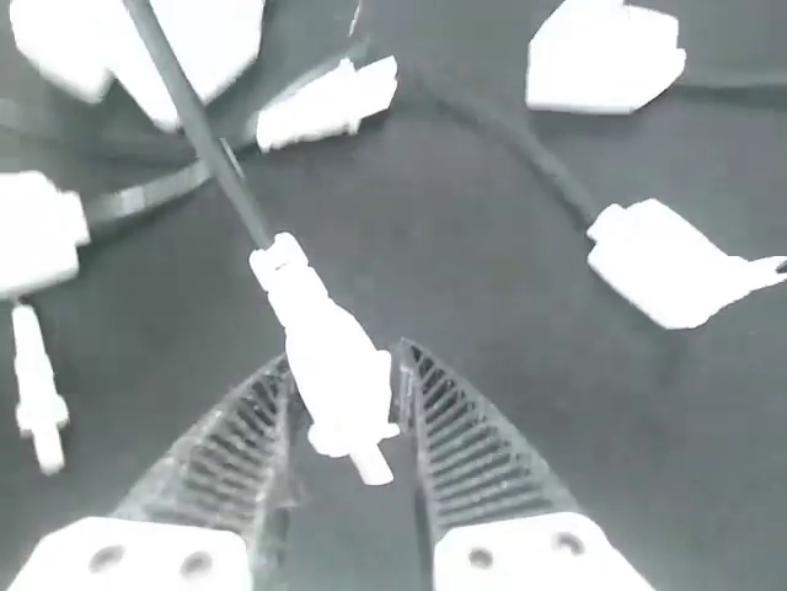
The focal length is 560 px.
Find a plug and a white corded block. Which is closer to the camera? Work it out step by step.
Plug: pixel (340, 369), depth ≈ 11.7 cm
White corded block: pixel (605, 56), depth ≈ 21.9 cm
Depths: 11.7 < 21.9
Closer: plug
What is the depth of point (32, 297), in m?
0.206
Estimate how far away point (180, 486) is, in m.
0.086
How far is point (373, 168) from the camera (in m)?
0.224
